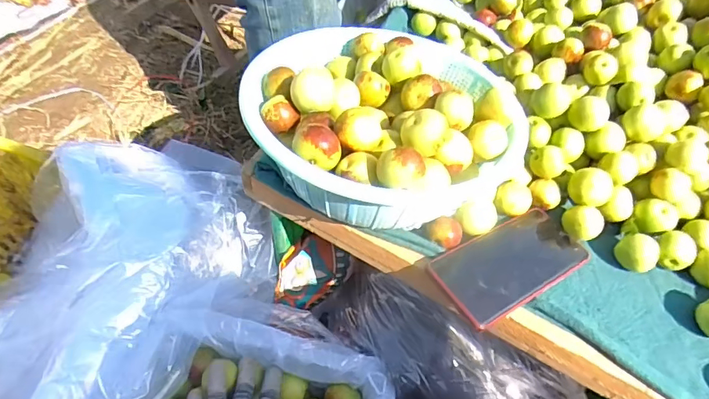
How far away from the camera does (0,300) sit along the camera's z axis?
64.7cm

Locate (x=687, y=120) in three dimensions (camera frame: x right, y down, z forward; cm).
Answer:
(38.6, -9.2, 53.9)

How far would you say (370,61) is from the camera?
1.591 ft

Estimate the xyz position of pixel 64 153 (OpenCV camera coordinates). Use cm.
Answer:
(-35.2, -5.5, 56.4)

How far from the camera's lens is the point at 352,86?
0.445m

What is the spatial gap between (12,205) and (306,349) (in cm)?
56.7

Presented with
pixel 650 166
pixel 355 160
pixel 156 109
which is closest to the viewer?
pixel 355 160

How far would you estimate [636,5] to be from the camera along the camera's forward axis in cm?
62.1

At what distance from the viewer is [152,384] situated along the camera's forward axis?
18.58 inches

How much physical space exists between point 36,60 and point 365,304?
40.80 inches

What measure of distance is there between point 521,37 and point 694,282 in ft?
1.146

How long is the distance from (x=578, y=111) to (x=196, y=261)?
1.520ft

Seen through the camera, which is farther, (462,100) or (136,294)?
(136,294)

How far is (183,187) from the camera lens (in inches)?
23.01

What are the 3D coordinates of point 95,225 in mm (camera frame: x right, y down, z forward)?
(-293, 29, 526)

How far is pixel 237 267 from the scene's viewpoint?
0.619 meters

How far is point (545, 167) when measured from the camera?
48.7cm

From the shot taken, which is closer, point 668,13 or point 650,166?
point 650,166

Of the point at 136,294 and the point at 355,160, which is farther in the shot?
the point at 136,294

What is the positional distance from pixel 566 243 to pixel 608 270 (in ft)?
0.153

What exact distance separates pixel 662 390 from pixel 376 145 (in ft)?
1.021

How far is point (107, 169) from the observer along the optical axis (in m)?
0.579

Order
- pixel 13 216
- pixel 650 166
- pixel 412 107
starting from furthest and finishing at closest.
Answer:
pixel 13 216 > pixel 650 166 > pixel 412 107
